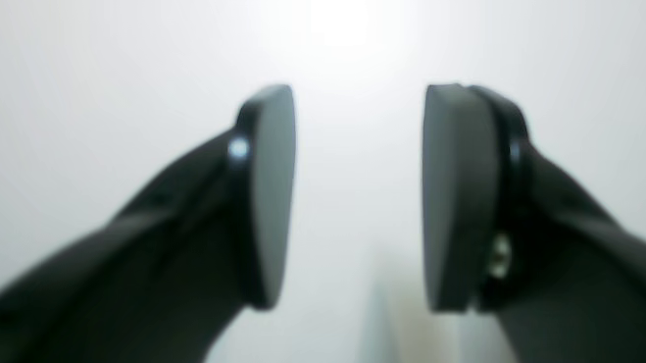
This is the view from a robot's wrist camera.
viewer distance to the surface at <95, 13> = 24.1 centimetres
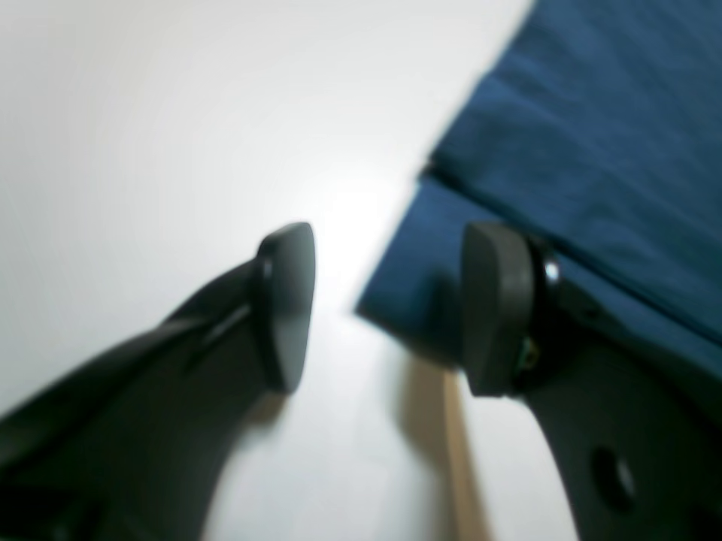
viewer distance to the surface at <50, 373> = 12.3 centimetres
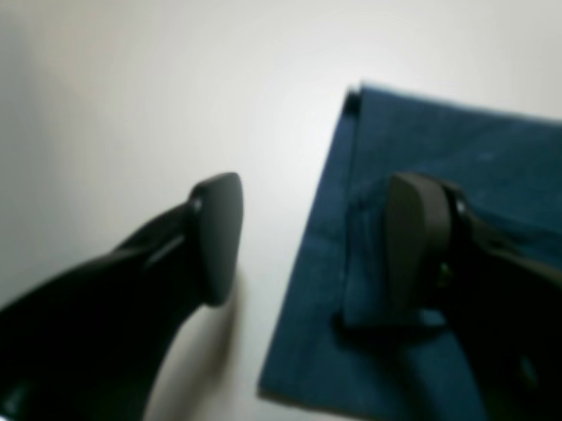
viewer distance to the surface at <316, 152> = 18.9 centimetres
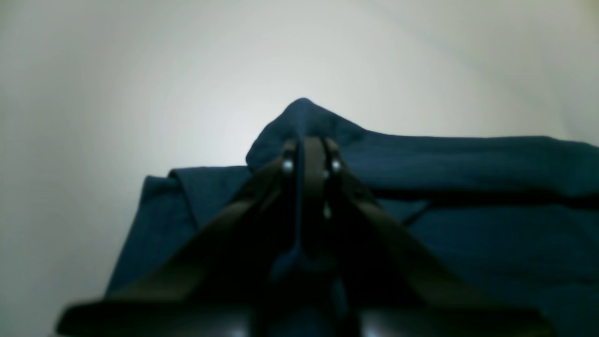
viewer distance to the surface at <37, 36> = 17.7 centimetres
